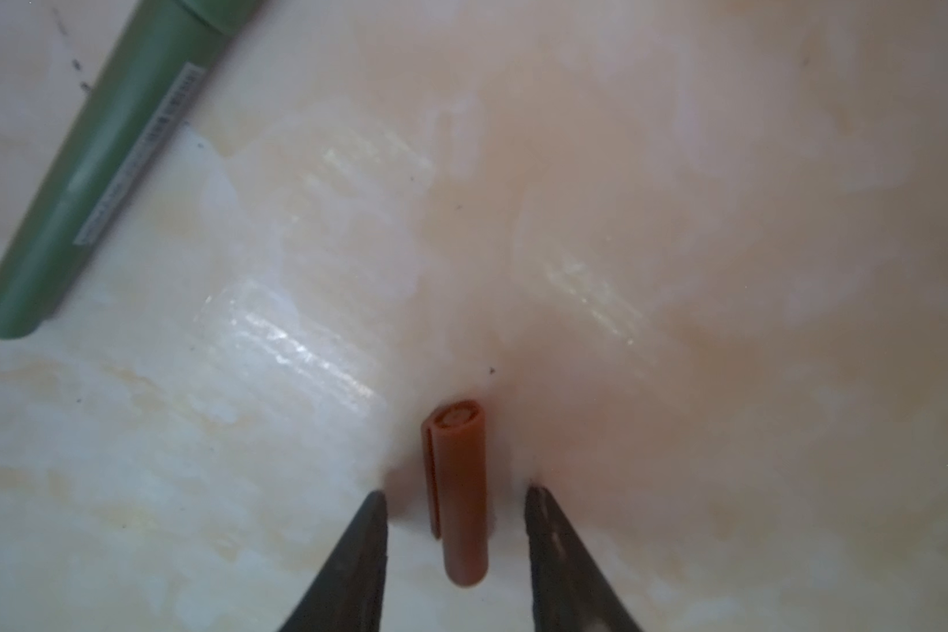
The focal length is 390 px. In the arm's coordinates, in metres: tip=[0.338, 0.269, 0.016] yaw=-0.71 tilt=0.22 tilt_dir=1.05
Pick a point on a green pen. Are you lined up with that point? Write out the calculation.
Green pen: pixel (100, 158)
Going straight down, the gripper lands at: (454, 515)
Offset right in the picture ≈ -0.068 m
Offset up in the picture ≈ 0.077 m
Picture right, in the arm's axes = (cos(yaw), sin(yaw)) = (cos(-0.71), sin(-0.71)) = (0.758, -0.652)
Picture up, in the arm's axes = (-sin(yaw), cos(yaw)) = (0.652, 0.758)
Move = offset right × picture right + offset up × picture up = -0.068 × (0.758, -0.652) + 0.077 × (0.652, 0.758) = (-0.001, 0.103) m
Target = tip + move = (0.338, 0.269) + (-0.001, 0.103) = (0.337, 0.372) m
Distance to move = √((-0.001)² + 0.103²) = 0.103 m
Lined up (within 0.02 m)? 0.103 ≥ 0.02, so no
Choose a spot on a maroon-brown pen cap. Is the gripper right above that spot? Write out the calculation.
Maroon-brown pen cap: pixel (456, 446)
Going straight down, the gripper lands at: (454, 515)
Offset right in the picture ≈ 0.000 m
Offset up in the picture ≈ 0.023 m
Picture right, in the arm's axes = (cos(yaw), sin(yaw)) = (cos(-0.71), sin(-0.71)) = (0.758, -0.652)
Picture up, in the arm's axes = (-sin(yaw), cos(yaw)) = (0.652, 0.758)
Move = offset right × picture right + offset up × picture up = 0.000 × (0.758, -0.652) + 0.023 × (0.652, 0.758) = (0.015, 0.017) m
Target = tip + move = (0.338, 0.269) + (0.015, 0.017) = (0.353, 0.286) m
Distance to move = √(0.015² + 0.017²) = 0.023 m
Lined up (within 0.02 m)? 0.023 ≥ 0.02, so no
